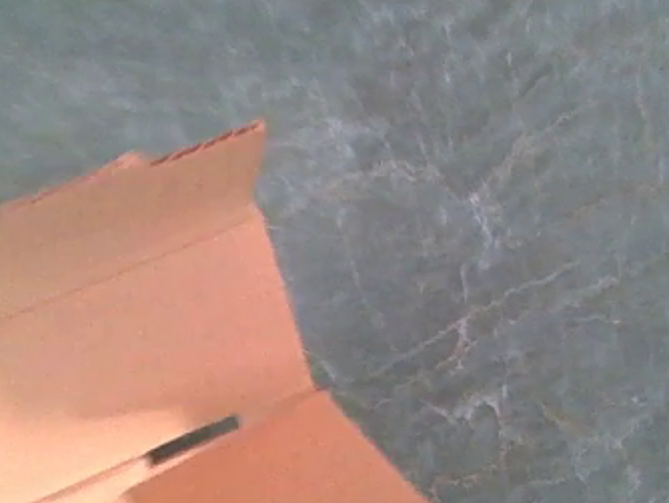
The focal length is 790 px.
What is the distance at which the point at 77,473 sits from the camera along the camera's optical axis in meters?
0.149

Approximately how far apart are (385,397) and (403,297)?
0.035 m

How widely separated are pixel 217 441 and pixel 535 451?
180 mm

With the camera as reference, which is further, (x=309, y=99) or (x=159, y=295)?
(x=309, y=99)

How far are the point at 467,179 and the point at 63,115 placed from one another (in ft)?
0.444

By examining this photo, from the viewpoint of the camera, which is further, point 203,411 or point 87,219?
point 203,411

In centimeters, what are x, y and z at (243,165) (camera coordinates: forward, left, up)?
(11.8, 1.3, 1.2)

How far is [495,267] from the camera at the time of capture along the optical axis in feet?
0.938

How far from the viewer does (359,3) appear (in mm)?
256

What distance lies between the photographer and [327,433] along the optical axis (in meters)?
0.153

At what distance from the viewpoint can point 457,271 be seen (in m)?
0.278

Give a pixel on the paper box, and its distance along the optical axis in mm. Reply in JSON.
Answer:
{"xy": [103, 421], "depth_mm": 146}

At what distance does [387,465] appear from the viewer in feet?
0.470

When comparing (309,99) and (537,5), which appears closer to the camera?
(309,99)

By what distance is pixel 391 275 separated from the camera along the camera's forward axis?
26.6 centimetres

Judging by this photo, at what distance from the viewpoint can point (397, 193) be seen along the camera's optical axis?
0.871 ft

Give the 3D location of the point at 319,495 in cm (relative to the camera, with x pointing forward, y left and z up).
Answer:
(13.9, 0.3, -4.4)

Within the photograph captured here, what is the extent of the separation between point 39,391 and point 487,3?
8.16 inches
